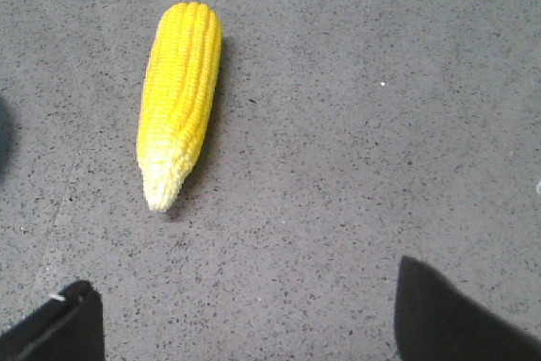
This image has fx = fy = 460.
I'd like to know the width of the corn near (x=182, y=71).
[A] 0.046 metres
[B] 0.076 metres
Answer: [A] 0.046 metres
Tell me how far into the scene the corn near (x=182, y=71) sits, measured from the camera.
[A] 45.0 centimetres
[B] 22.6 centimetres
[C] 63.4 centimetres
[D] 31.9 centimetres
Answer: [D] 31.9 centimetres
